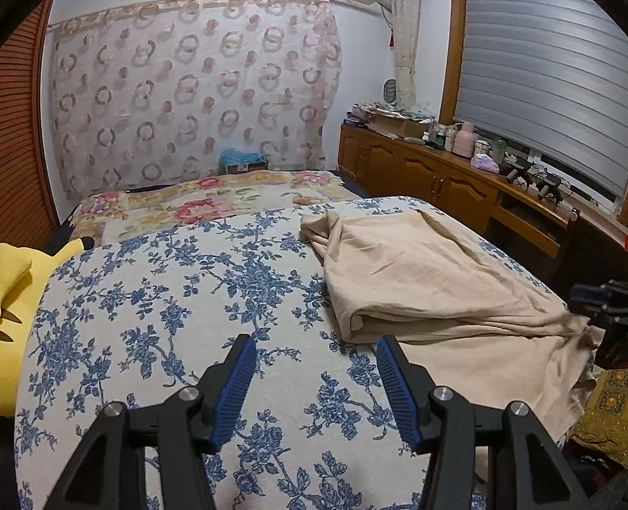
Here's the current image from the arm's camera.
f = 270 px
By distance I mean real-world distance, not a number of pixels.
distance from the spot at (x=139, y=293) to the spot at (x=441, y=103) ... 218 cm
camera-to-spot at (x=334, y=127) distance ... 218 cm
viewer distance to the spot at (x=534, y=145) ... 117 cm
farthest of the spot at (x=503, y=258) and the spot at (x=434, y=109) ... The spot at (x=434, y=109)
3D distance between the spot at (x=534, y=145) and the spot at (x=434, y=109) ... 83 cm
